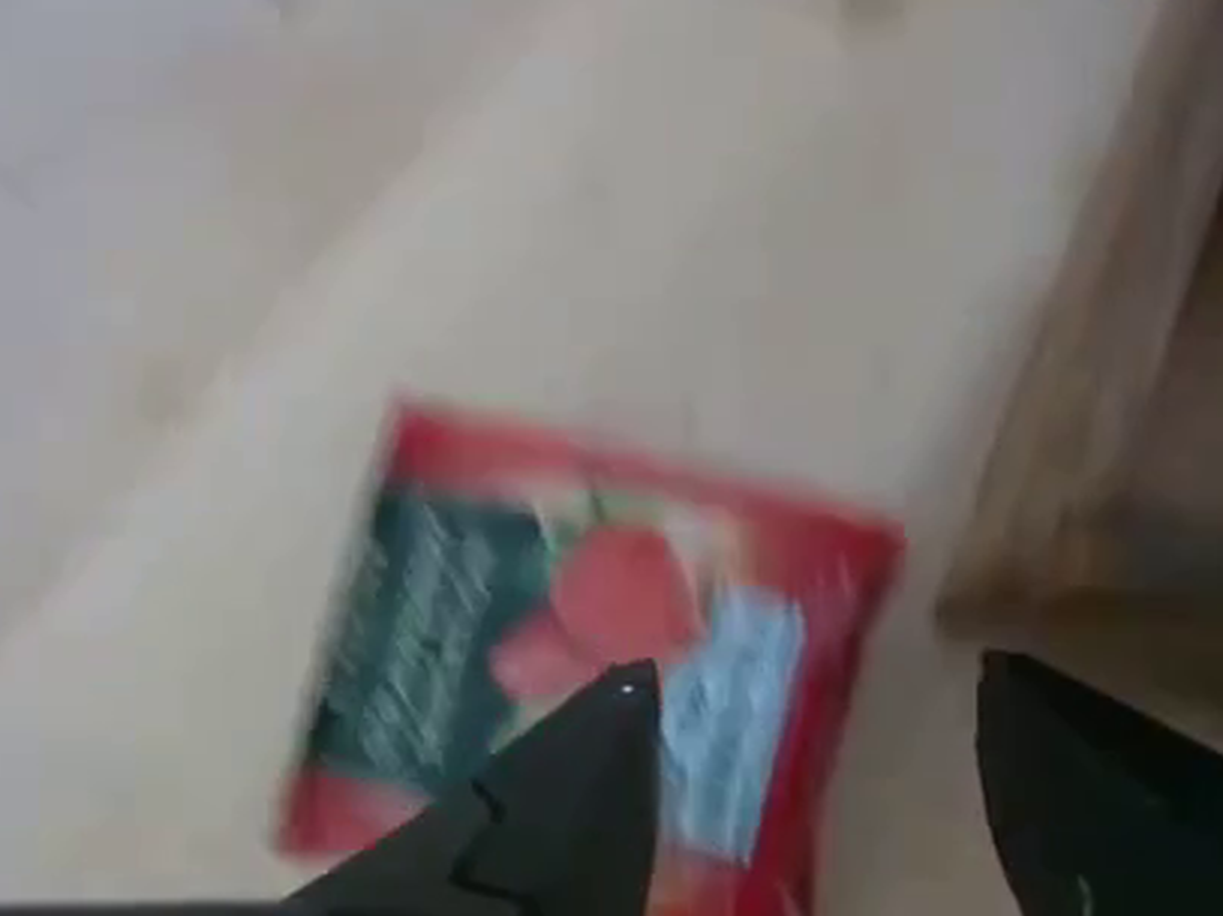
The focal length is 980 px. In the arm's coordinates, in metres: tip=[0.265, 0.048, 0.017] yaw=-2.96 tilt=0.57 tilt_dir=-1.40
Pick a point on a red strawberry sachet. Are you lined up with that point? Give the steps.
Red strawberry sachet: pixel (569, 560)
Spot straight below the gripper: (796, 688)
Offset right in the picture ≈ -0.031 m
Offset up in the picture ≈ 0.018 m
Picture right, in the arm's axes = (cos(yaw), sin(yaw)) = (cos(-2.96), sin(-2.96)) = (-0.984, -0.181)
Picture up, in the arm's axes = (-sin(yaw), cos(yaw)) = (0.181, -0.984)
Move = offset right · picture right + offset up · picture up = -0.031 · (-0.984, -0.181) + 0.018 · (0.181, -0.984) = (0.034, -0.012) m
Target = tip + move = (0.265, 0.048) + (0.034, -0.012) = (0.299, 0.036) m
Length of the move = √(0.034² + (-0.012)²) = 0.036 m
Lined up (within 0.02 m)? 0.036 ≥ 0.02, so no
